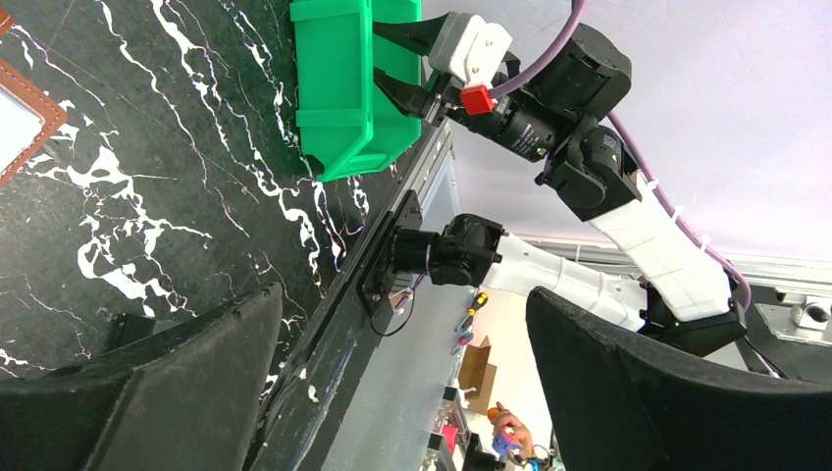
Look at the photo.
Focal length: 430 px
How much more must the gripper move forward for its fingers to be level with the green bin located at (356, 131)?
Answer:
226mm
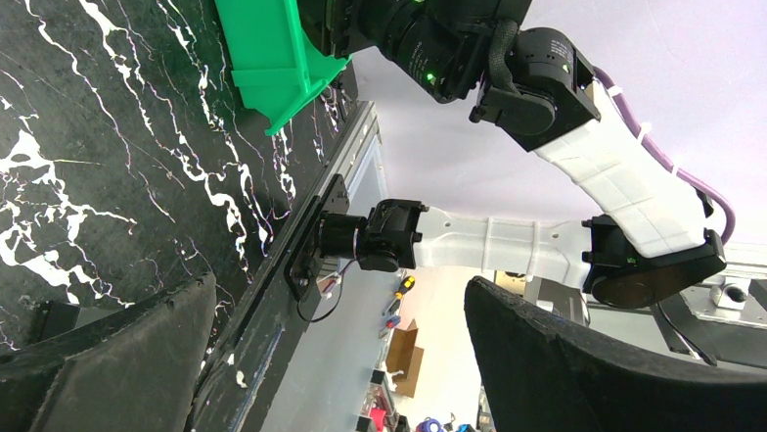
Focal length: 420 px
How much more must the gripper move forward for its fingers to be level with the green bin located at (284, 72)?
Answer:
264mm
